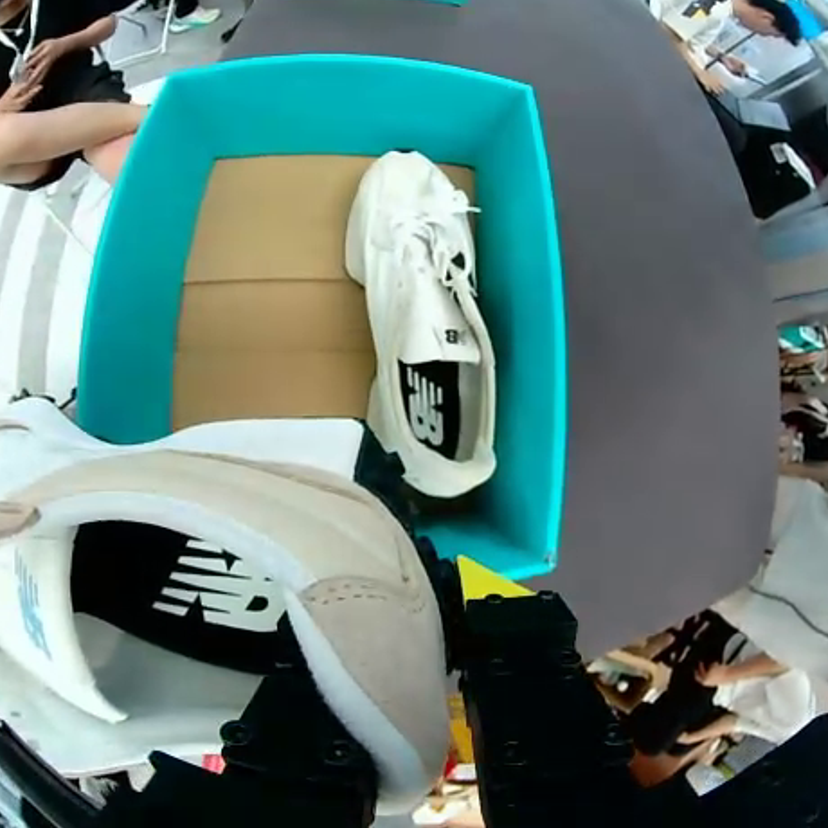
Does a band rising from the image's bottom edge touch the dark insole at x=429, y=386 before it touches the shoe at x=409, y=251?
A: yes
B: no
A

Which way does the shoebox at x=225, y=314 slide in the picture if it's pulled away from the shoe, left or right?
A: right
B: left
B

Would 'it's to the left of the dark insole' be a correct hint for locating the shoebox in this photo?
A: no
B: yes
B

